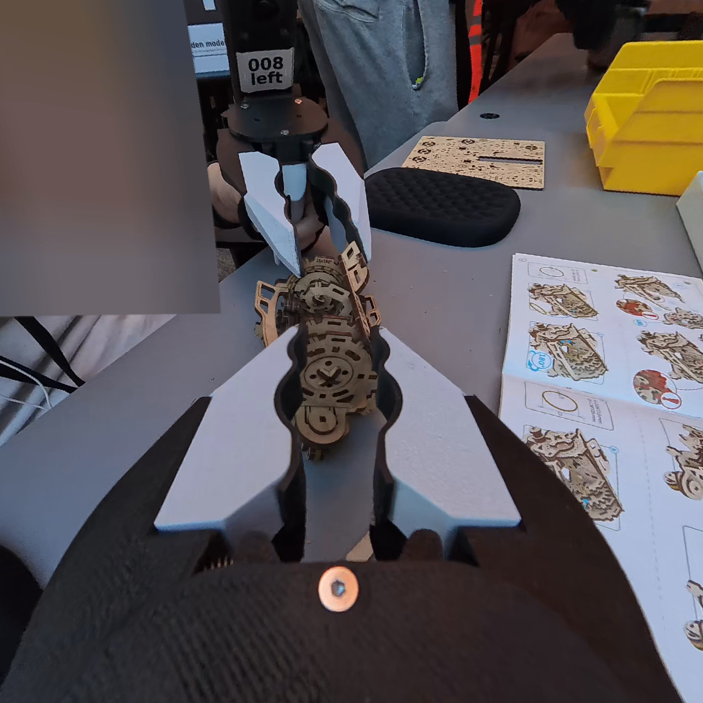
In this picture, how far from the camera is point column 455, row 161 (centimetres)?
Maybe 47.1 cm.
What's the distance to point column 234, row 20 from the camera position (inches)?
I'd estimate 7.8 in.
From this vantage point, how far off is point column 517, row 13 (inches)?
Roughly 60.2 in from the viewpoint.
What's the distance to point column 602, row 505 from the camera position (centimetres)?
That's 16.4 cm.
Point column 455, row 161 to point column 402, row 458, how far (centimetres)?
50.7 cm or so.
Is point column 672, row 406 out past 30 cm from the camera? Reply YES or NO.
NO
